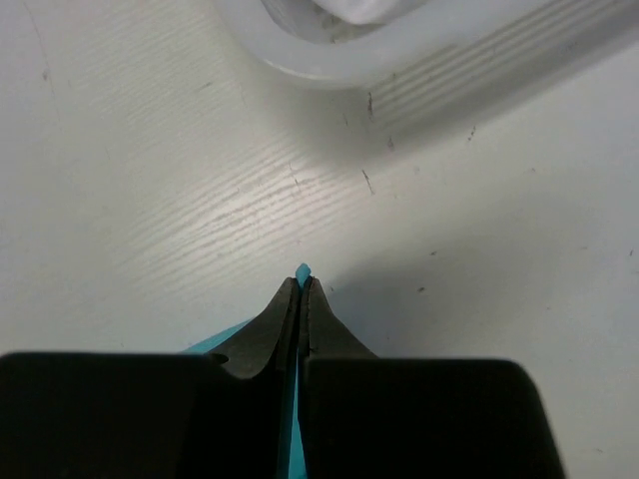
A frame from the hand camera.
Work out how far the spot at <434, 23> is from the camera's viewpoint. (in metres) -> 0.118
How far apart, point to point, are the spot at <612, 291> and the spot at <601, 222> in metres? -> 0.040
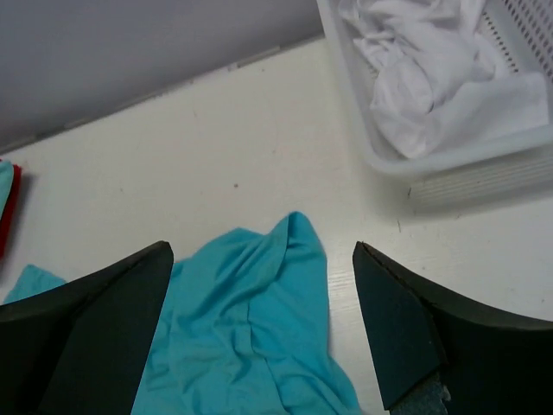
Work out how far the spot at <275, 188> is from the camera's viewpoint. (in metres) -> 0.468
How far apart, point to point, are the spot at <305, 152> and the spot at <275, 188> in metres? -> 0.065
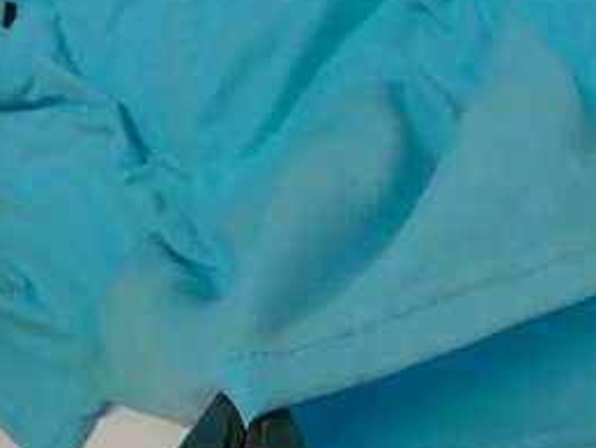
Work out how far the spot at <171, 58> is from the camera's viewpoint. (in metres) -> 0.527
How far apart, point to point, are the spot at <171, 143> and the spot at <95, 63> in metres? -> 0.080
